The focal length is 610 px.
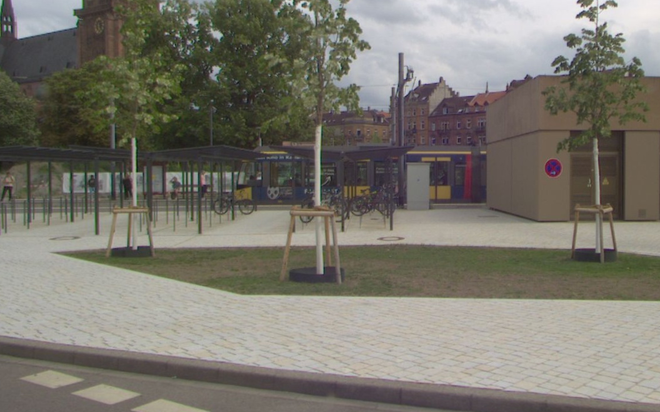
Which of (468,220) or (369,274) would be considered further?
(468,220)

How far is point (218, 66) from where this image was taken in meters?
67.7

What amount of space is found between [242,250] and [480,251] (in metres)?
5.96

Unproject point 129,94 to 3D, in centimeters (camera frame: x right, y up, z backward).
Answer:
(-433, 236, -1415)

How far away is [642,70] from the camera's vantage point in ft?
39.1

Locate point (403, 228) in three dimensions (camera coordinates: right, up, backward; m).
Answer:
(2.39, -0.69, -19.73)

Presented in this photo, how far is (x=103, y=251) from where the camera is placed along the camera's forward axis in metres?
16.2

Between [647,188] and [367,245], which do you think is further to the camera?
[647,188]

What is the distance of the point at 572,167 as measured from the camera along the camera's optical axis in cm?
1908

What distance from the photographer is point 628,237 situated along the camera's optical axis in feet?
50.4

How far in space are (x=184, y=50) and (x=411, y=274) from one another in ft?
213

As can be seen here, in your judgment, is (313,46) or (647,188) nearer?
(313,46)

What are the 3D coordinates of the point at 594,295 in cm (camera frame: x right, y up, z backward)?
(366, -121, -815)

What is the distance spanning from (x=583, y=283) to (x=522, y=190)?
39.9ft

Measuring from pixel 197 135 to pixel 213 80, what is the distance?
7.49 m

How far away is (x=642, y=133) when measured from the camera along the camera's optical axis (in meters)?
18.5

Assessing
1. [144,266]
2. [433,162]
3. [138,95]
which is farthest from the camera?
[433,162]

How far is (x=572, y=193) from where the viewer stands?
752 inches

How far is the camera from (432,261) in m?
13.4

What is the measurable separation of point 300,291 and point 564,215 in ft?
42.0

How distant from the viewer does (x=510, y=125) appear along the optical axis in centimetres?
2284

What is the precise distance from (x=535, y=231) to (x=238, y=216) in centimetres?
1221

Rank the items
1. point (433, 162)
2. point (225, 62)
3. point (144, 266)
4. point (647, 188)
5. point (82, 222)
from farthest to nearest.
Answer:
point (225, 62) → point (433, 162) → point (82, 222) → point (647, 188) → point (144, 266)
